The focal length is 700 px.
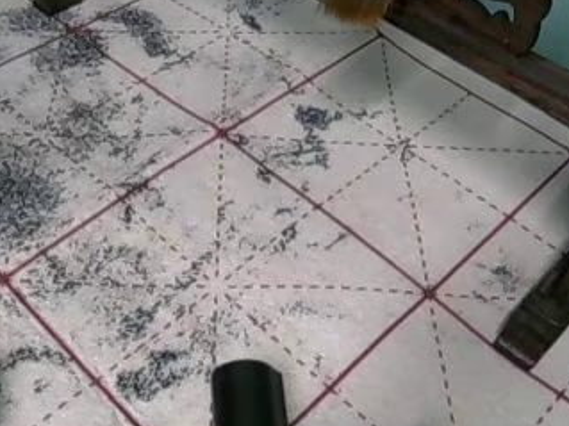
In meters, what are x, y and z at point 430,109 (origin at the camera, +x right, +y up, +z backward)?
(0.059, 0.042, -0.295)

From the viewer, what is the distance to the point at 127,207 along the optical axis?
246 mm

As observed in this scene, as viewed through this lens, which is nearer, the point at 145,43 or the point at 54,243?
the point at 54,243

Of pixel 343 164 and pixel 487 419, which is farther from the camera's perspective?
pixel 343 164

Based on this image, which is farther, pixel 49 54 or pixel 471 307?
pixel 49 54

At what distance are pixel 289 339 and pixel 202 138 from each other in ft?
0.31

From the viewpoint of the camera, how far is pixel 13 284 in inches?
8.75

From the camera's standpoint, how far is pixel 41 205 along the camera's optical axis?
24.4 centimetres

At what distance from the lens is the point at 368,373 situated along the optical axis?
21.4 cm

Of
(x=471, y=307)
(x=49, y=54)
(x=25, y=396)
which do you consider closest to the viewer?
(x=25, y=396)

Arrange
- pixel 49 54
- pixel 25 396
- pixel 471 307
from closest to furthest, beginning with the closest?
1. pixel 25 396
2. pixel 471 307
3. pixel 49 54

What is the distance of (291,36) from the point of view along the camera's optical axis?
31.9 centimetres

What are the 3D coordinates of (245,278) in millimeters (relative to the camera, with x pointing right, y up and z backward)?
(-13, -22, -232)

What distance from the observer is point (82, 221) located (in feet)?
0.79

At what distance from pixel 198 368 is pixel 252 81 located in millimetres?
134

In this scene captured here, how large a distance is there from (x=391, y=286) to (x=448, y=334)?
0.02 meters

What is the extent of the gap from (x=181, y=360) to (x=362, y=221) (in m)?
0.08

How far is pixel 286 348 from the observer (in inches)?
8.56

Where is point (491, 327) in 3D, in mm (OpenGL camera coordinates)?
(66, -37, -229)

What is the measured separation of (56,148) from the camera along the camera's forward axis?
263mm

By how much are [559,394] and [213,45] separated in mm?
198

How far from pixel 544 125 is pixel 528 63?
78mm

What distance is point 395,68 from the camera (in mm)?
311
